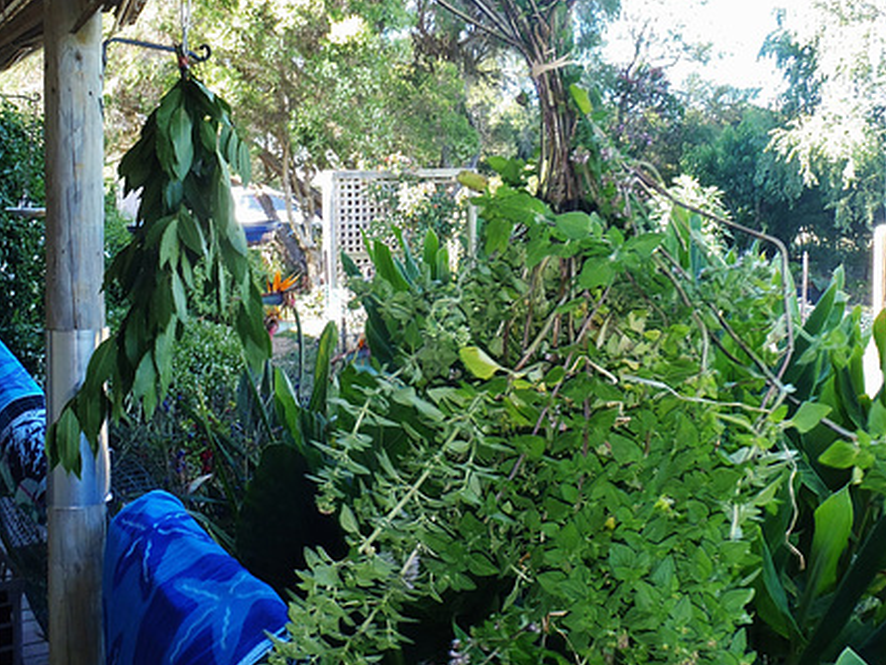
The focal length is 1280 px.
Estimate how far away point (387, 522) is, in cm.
130.6
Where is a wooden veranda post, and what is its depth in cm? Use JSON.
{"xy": [69, 316], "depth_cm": 248.2}
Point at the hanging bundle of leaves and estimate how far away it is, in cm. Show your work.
Position in the image: (169, 264)
Opposite edges: (77, 472), (219, 98)
Apparent size = √((219 − 77)² + (472 − 98)²) = 400 px
Physical size ≈ 65.4 cm
Distance from the camera = focal length × physical size ÷ apparent size = 1280 × 65.4 ÷ 400 = 209.3 cm
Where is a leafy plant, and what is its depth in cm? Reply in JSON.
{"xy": [541, 487], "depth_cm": 132.7}
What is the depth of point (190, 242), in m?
2.035
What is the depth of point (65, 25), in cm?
250.2
